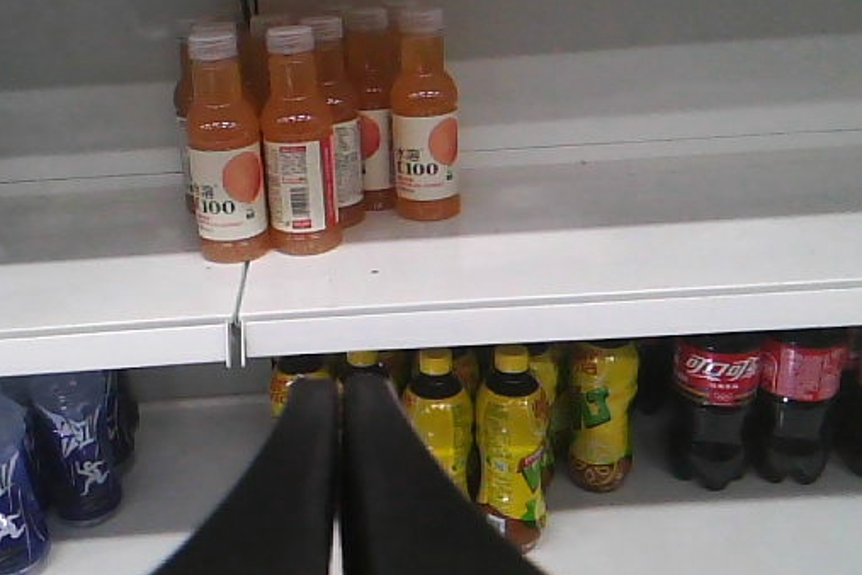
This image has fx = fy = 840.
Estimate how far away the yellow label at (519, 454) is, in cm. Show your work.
Physical size ≈ 5.5 cm
Endpoints: (482, 453), (543, 455)
Size in the image = √((543 − 482)² + (455 − 453)²) = 61 px
Distance = focal length × physical size ÷ size in the image = 840 × 5.5 ÷ 61 = 75.7 cm
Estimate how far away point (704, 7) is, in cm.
90.6
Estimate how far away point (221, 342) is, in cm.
65.2
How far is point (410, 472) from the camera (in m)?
0.089
